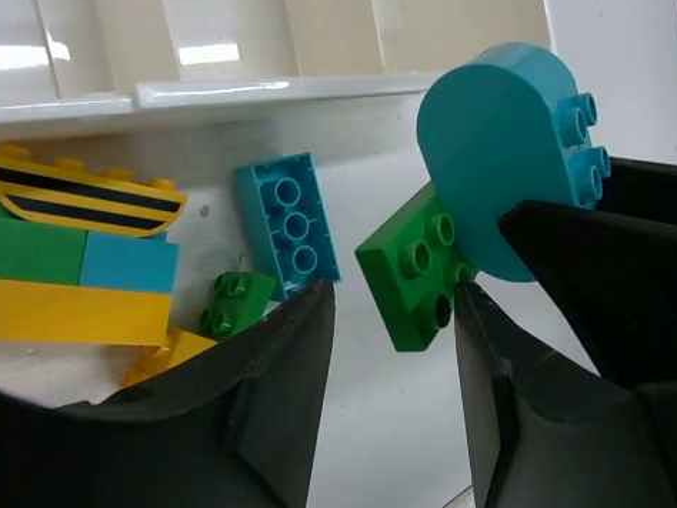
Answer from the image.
Q1. If the robot grabbed the yellow brick at [2, 308] when it meant to grab the green brick at [412, 264], did it err to the right or left? Answer in JSON.
A1. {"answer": "left"}

Q2. Turning the picture a quarter turn clockwise, is the green brick at [412, 264] then below or above the yellow brick at [2, 308]? Answer in JSON.
A2. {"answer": "below"}

